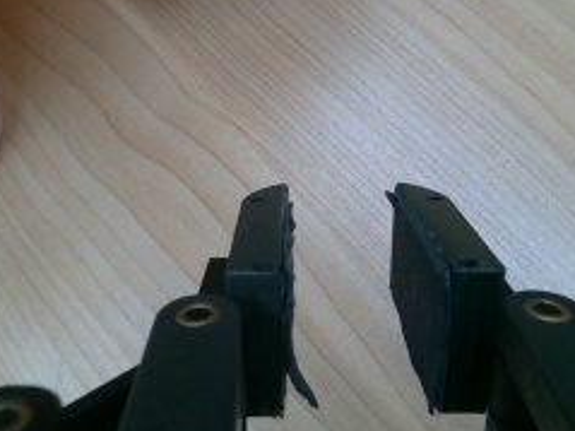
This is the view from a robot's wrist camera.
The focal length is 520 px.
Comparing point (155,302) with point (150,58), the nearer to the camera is point (155,302).
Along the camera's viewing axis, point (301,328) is 0.156 m out.
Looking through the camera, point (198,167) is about 0.175 m away.
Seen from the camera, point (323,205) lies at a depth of 0.168 m.
